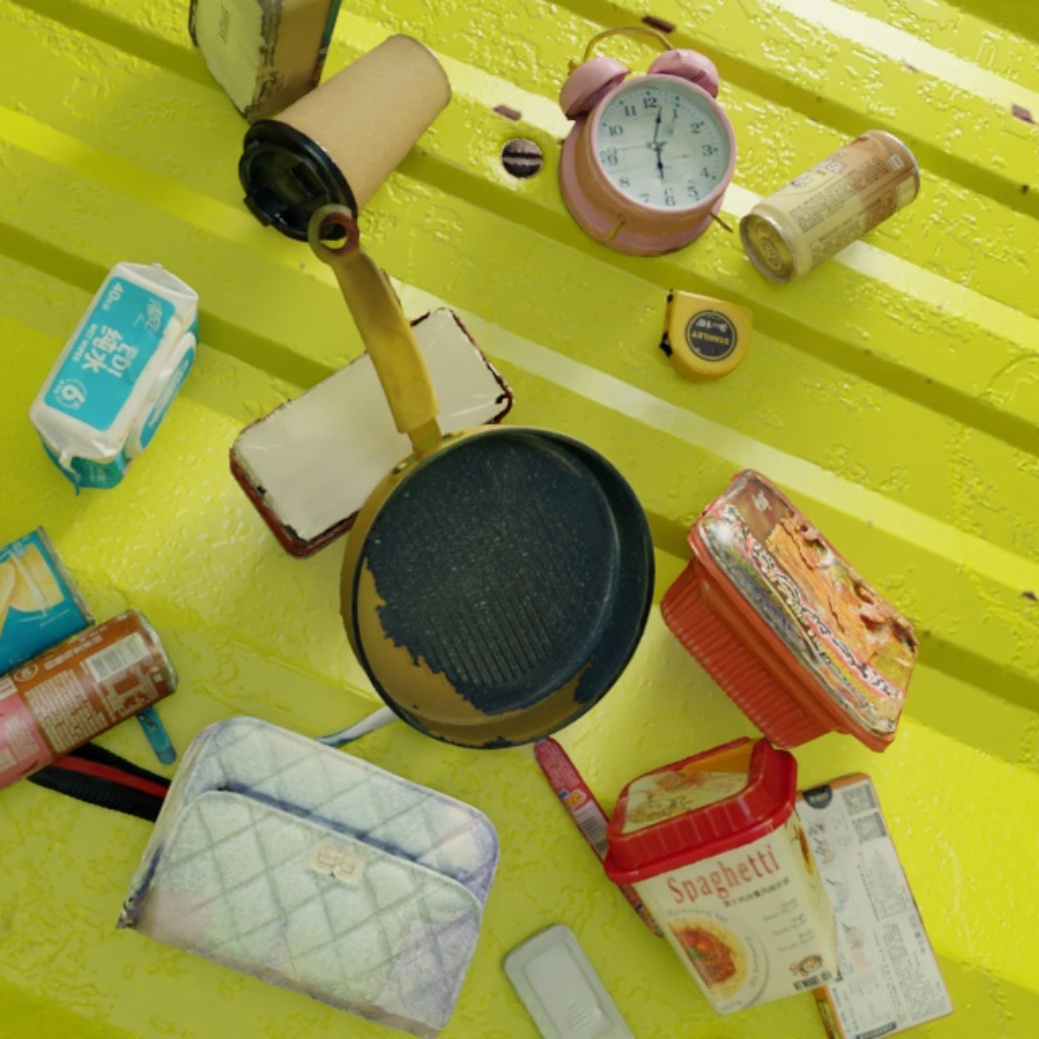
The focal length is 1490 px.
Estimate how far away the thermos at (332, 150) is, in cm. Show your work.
Edges: (247, 207), (448, 79)
Real size parallel to the image plane: about 15.6 cm
Size in the image = sqrt((448 - 247)^2 + (207 - 79)^2) = 238 px
Depth = focal length * real size / size in the image = 1490 * 15.6 / 238 = 97.7 cm
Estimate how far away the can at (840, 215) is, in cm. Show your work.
Edges: (750, 259), (912, 152)
Real size parallel to the image plane: about 13.1 cm
Size in the image = sqrt((912 - 750)^2 + (259 - 152)^2) = 194 px
Depth = focal length * real size / size in the image = 1490 * 13.1 / 194 = 100.6 cm
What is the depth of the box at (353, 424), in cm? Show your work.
Edges: (254, 506), (481, 350)
Real size parallel to the image plane: about 17.0 cm
Size in the image = sqrt((481 - 254)^2 + (506 - 350)^2) = 275 px
Depth = focal length * real size / size in the image = 1490 * 17.0 / 275 = 92.1 cm
